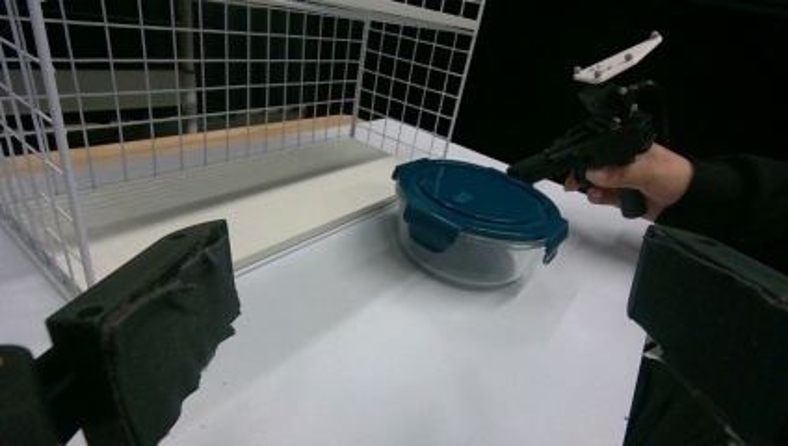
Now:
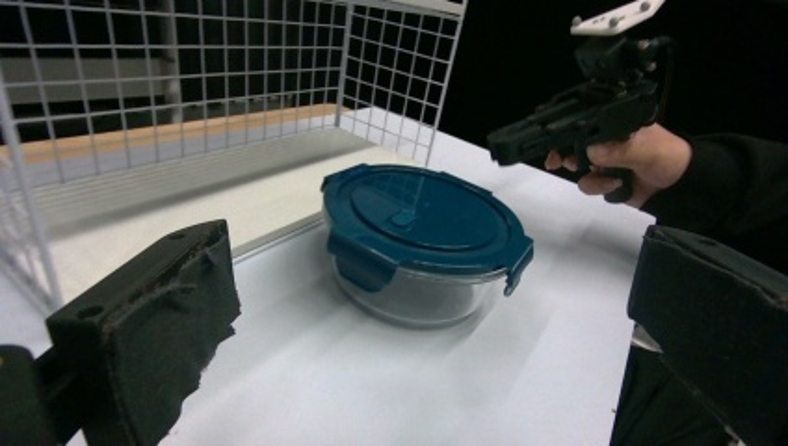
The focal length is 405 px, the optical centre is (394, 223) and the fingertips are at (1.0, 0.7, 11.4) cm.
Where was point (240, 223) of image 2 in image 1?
[262, 229]
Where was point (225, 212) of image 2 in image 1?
[248, 218]
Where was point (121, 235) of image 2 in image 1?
[148, 238]
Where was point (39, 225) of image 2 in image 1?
[82, 228]
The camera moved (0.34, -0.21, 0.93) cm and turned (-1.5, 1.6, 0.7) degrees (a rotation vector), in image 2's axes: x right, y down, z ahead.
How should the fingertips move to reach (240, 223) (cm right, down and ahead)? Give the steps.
Same point in image 1: (262, 229)
Lens distortion: small
With the camera's turn undone = (262, 229) rotated by (1.5, -1.6, -0.7) degrees = (249, 220)
Disparity in x = 249 - 240 = 9 px, too small to triangulate
Estimated depth ≈ 32.7 cm
Right of the camera = (x - centre x) · depth / focal length = (240 - 394) · 32.7 / 405 = -12.4 cm
Down from the camera = (y - centre y) · depth / focal length = (223 - 223) · 32.7 / 405 = 0.0 cm
Offset = (right, down, depth) - fingertips = (-12.4, 0.0, 32.7) - (1.0, 0.7, 11.4) = (-13.4, -0.7, 21.3) cm
Would closing now pinch that exact spot? no
